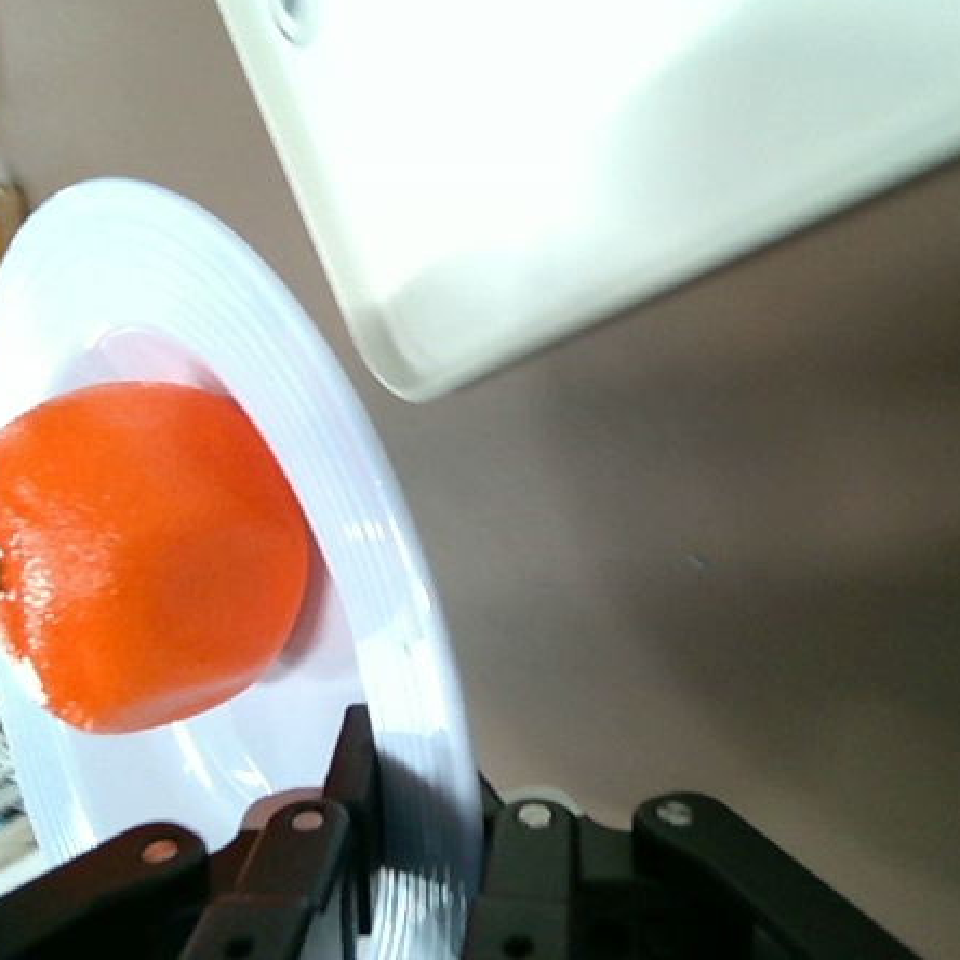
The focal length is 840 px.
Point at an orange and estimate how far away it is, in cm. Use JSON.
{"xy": [141, 528], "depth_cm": 15.7}
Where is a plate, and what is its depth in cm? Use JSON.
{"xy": [122, 284], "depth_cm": 17.5}
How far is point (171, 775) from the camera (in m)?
0.24
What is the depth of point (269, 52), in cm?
37.1
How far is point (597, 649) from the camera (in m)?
0.33
